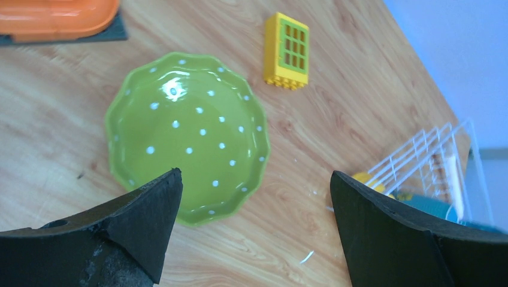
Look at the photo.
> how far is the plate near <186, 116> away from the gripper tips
0.177 m.
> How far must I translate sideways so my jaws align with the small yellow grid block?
0.042 m right.
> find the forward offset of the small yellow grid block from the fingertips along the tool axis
0.290 m.
